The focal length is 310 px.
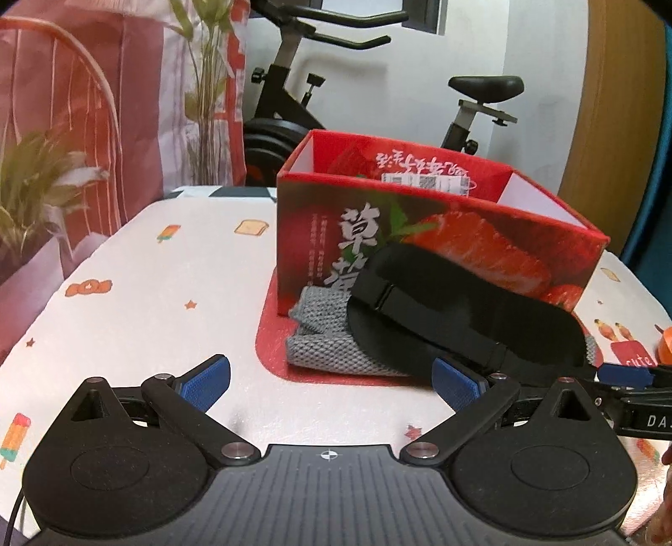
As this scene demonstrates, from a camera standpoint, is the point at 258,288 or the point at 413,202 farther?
the point at 258,288

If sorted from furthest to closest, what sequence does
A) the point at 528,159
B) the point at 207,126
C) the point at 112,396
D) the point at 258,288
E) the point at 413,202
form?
the point at 528,159 → the point at 207,126 → the point at 258,288 → the point at 413,202 → the point at 112,396

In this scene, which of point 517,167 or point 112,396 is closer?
point 112,396

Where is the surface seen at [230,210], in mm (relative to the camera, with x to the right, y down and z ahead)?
(-148, -95, 424)

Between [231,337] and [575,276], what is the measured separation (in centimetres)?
30.1

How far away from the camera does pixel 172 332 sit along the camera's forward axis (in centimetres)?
23.3

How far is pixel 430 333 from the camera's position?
19.3cm

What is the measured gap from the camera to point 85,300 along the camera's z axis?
0.811ft

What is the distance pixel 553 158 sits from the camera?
0.64 meters

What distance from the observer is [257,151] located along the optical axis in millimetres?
846

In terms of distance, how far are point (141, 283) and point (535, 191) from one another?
46.3 centimetres

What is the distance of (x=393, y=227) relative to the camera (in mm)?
205

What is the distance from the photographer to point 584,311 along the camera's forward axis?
290 millimetres

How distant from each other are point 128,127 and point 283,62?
1.897 feet

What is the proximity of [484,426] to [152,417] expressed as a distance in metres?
0.10

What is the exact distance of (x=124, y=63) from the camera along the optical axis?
0.25 m

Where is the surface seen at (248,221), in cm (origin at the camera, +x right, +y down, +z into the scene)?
(-11.3, -7.3, 40.1)

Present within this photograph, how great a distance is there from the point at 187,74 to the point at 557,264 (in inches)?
23.65

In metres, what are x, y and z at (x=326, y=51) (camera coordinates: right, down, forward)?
(-0.022, -0.802, 0.891)

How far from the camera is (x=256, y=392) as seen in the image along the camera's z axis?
194mm

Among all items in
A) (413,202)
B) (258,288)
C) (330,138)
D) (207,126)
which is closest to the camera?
(413,202)

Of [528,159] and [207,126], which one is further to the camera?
[528,159]

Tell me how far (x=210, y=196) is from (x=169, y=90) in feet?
0.67
